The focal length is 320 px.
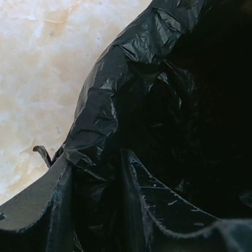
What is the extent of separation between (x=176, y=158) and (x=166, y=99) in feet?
0.26

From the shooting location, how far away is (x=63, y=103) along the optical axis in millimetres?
419

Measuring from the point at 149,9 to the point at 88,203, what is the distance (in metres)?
0.08

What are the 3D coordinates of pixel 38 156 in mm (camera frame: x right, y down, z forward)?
(-114, 39, 401)

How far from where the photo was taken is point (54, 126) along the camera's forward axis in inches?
16.21

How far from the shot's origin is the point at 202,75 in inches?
14.05

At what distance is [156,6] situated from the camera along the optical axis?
0.441ft

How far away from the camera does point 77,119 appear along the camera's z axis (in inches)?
4.71

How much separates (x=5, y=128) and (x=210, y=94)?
25.5 centimetres

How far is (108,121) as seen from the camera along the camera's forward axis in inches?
4.68

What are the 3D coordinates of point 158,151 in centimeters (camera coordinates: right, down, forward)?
(3.6, 2.9, 37.4)

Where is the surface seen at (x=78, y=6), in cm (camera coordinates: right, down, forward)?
(-6.8, -17.0, 44.2)

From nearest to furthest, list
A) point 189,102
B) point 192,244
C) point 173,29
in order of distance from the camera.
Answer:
point 192,244 → point 173,29 → point 189,102

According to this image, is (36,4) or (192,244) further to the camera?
(36,4)

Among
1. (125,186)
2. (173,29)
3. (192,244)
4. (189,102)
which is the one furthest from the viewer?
(189,102)

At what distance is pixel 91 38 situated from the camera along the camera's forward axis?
17.39 inches

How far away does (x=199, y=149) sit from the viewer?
15.60 inches

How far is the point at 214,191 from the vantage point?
38.9 centimetres

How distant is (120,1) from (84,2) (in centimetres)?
5.4

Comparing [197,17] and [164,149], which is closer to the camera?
[197,17]

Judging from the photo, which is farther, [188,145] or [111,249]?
[188,145]

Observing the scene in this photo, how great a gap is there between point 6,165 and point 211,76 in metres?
0.27

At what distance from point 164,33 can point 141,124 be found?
8.51 inches
